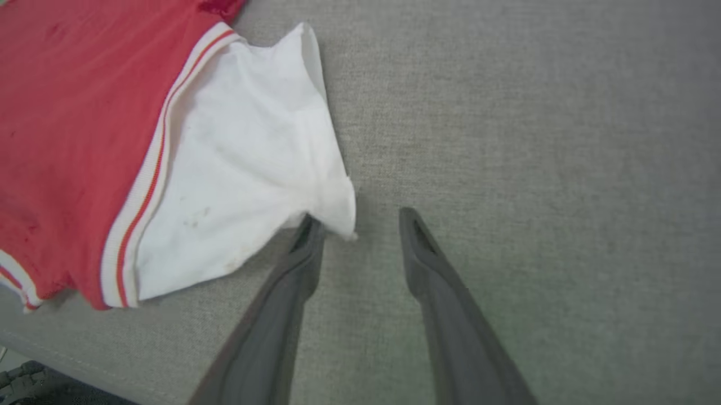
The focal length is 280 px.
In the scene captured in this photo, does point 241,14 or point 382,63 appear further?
point 241,14

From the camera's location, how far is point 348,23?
154mm

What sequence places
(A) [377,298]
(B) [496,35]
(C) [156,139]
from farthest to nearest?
(C) [156,139] → (B) [496,35] → (A) [377,298]

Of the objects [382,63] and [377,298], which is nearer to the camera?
[377,298]

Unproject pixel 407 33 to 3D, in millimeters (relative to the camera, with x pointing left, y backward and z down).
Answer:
(-26, -148, -91)

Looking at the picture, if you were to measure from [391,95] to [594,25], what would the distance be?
0.109 metres

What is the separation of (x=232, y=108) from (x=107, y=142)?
0.092m

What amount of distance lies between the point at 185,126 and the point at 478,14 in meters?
0.179

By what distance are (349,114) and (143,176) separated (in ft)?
0.423

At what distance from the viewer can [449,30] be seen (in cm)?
14.4

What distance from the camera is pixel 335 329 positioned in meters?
0.115

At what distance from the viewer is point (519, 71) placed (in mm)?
137

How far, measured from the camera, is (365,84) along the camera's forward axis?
0.484ft

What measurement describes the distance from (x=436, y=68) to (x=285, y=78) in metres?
0.083

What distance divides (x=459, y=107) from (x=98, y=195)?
0.221 meters

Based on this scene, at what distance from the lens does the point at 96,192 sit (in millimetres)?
168

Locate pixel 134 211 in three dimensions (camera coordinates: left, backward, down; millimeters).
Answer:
(130, -155, 7)

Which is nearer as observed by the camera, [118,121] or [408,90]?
[408,90]

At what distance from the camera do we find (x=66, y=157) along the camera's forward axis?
17.7 cm

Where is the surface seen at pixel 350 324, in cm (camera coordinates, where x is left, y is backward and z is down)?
(0.4, -11.3, 5.2)

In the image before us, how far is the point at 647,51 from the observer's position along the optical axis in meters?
0.126

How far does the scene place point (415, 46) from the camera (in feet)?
0.480

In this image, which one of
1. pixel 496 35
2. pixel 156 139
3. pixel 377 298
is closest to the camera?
pixel 377 298
